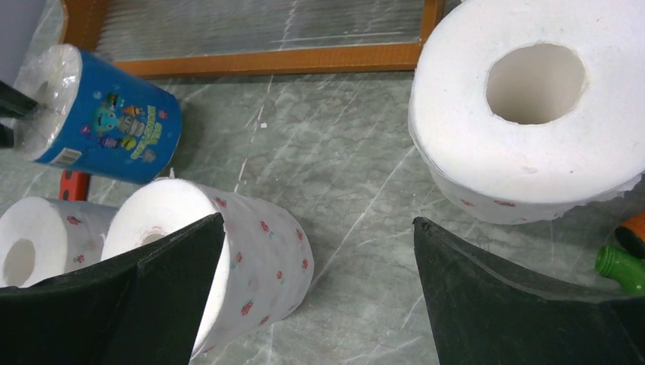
Operator: Where does the green bottle sit, left or right, with respect to the gripper?
Robot: Right
Operator: Give the depth of the green bottle relative to the camera.
Robot: 198 mm
